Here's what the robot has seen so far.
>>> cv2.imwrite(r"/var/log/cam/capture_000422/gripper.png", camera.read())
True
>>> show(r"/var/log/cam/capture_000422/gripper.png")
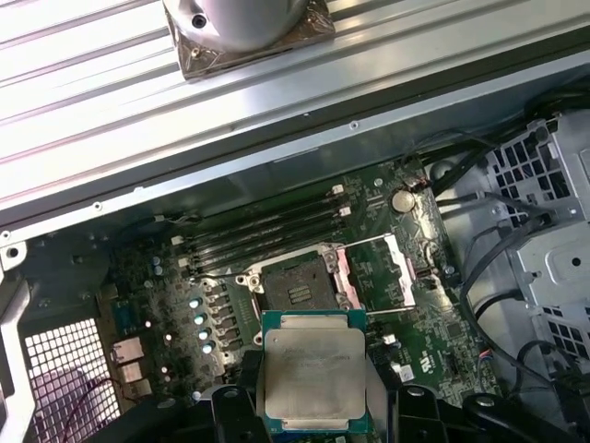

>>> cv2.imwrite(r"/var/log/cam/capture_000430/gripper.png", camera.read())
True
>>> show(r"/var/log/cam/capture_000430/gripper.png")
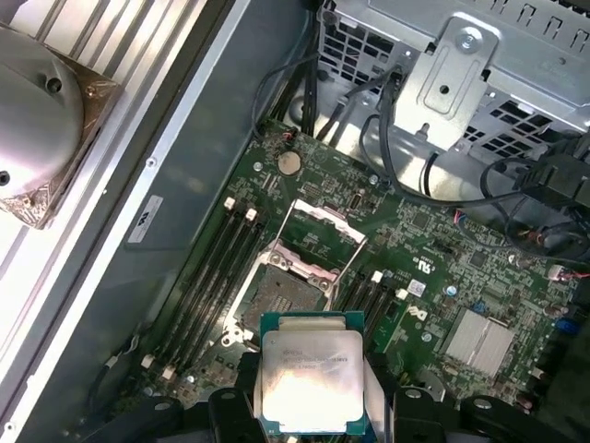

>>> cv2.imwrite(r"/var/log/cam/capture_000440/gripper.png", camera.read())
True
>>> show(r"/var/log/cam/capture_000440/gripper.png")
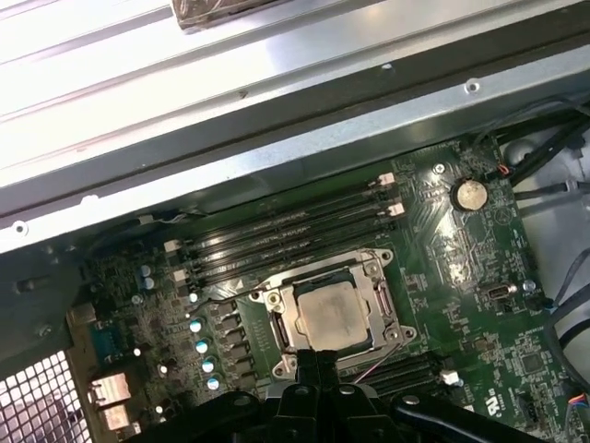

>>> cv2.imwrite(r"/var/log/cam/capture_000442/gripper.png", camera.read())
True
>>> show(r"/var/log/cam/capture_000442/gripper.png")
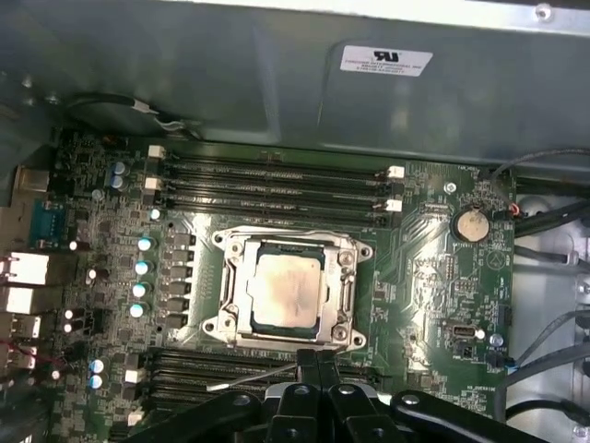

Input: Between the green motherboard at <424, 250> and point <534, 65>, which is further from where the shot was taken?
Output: Probably the green motherboard at <424, 250>.
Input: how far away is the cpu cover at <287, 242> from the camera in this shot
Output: 22.9 centimeters from the camera.
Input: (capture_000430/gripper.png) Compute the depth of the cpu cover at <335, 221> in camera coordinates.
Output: I'd estimate 31.5 centimeters.
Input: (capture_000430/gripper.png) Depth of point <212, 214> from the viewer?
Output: I'd estimate 31.9 centimeters.
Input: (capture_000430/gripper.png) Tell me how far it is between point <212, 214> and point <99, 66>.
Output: I'd say 19.3 centimeters.
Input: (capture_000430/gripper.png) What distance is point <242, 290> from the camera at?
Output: 31.3 centimeters or so.
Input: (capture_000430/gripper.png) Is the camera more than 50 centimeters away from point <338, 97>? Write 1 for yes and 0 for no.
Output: 0
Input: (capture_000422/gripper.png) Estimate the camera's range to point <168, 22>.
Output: Looks like 36.5 centimeters.
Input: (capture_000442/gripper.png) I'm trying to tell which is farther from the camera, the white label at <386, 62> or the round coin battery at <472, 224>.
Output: The round coin battery, by depth.
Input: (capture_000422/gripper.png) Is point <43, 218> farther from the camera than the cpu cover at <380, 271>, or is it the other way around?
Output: Looks like the cpu cover at <380, 271>.
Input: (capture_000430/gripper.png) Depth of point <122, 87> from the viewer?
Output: About 35.2 centimeters.
